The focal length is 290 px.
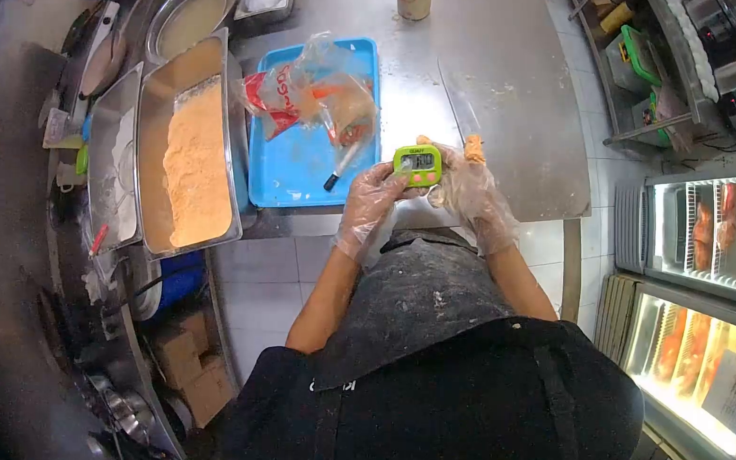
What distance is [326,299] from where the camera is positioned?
0.410 meters

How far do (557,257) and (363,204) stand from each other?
4.807 ft

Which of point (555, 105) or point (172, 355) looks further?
point (172, 355)

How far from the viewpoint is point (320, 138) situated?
2.124ft

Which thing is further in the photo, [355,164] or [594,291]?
[594,291]

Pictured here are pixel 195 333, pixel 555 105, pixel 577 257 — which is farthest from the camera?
pixel 577 257

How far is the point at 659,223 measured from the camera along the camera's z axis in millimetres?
940

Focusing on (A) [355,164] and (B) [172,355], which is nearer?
(A) [355,164]

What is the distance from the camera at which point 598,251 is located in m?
1.301

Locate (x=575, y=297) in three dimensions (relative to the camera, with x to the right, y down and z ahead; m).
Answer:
(1.176, 0.393, 1.316)

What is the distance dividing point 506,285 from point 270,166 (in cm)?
56.2

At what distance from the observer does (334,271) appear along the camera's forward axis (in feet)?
1.327

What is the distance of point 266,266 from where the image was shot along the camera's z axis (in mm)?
1645

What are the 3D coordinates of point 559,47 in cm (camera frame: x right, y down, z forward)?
(54.2, -52.8, 57.7)

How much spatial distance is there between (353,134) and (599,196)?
1.539 m

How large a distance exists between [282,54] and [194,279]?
3.758ft

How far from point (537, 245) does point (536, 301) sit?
1275mm

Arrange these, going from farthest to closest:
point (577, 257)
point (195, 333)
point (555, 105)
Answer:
point (577, 257) > point (195, 333) > point (555, 105)

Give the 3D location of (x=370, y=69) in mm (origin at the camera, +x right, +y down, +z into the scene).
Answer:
(2, -373, 605)

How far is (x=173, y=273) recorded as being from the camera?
1.097 metres

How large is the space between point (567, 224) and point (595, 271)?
14.18 inches

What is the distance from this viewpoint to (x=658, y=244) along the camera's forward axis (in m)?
0.952

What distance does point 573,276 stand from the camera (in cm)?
132.4
